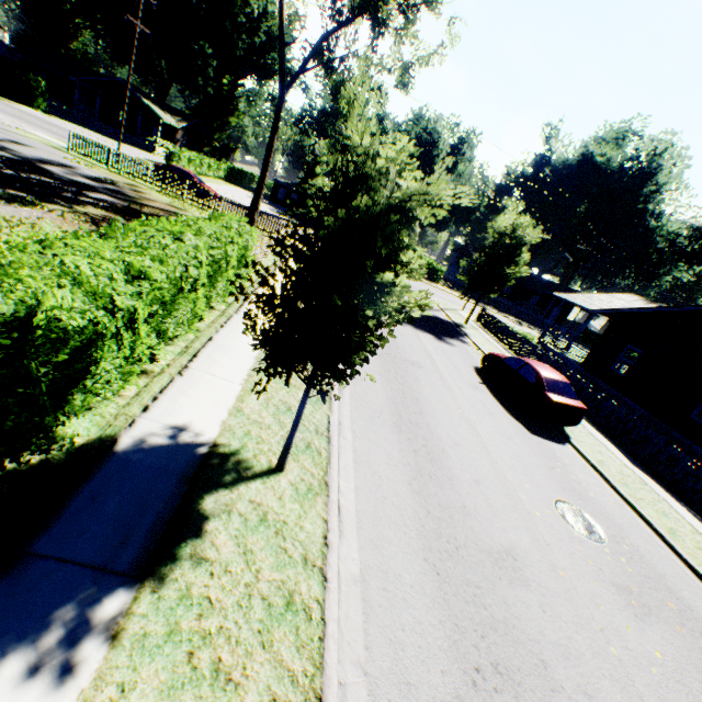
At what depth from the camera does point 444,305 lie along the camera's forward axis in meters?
29.8

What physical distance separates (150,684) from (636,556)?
9342 millimetres

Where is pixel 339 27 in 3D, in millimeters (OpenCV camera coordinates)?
(-681, -19096, 20750)

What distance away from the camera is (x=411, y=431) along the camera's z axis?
8523 mm

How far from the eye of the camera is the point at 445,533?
591 cm

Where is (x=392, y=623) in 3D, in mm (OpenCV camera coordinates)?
(494, 3273, 4215)

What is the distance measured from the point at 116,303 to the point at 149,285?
0.98 metres

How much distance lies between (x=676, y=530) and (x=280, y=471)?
1086 cm

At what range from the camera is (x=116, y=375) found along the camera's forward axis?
4.98 m

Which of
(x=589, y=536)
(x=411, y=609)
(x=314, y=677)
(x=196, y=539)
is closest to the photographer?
(x=314, y=677)

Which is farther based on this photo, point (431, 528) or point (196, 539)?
point (431, 528)

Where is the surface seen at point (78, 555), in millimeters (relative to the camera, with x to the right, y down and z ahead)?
(-2686, 2016, 3459)

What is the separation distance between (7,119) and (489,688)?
127 feet

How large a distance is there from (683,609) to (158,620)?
9.13 meters

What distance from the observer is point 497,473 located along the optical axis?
839 centimetres

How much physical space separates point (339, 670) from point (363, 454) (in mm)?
3602

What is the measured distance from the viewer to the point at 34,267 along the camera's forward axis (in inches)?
148

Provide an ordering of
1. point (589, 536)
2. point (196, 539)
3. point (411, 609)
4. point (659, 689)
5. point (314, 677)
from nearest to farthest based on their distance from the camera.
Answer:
point (314, 677) < point (196, 539) < point (411, 609) < point (659, 689) < point (589, 536)

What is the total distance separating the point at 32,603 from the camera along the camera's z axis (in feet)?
9.89

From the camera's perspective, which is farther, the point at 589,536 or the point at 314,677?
the point at 589,536

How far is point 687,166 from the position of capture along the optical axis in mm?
57312

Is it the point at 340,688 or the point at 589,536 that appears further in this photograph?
the point at 589,536

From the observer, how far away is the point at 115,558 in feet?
11.7
